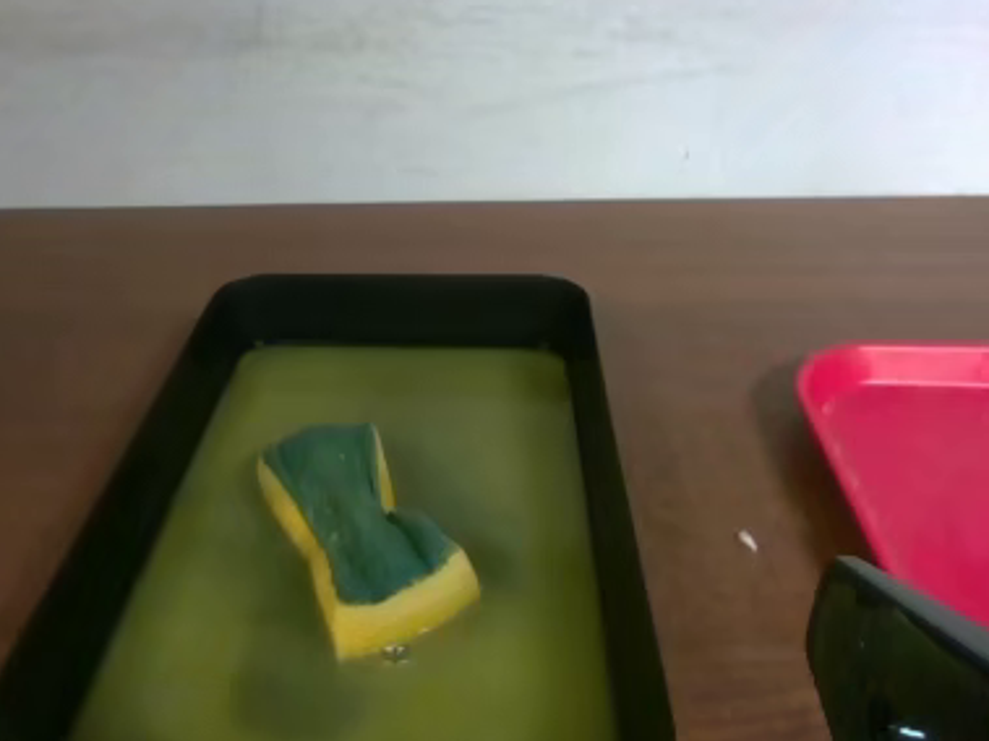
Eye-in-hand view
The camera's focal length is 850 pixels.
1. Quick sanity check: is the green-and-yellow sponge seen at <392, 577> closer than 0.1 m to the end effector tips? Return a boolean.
false
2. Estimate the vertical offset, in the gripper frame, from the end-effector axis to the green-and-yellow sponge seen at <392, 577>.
down: 0.131 m
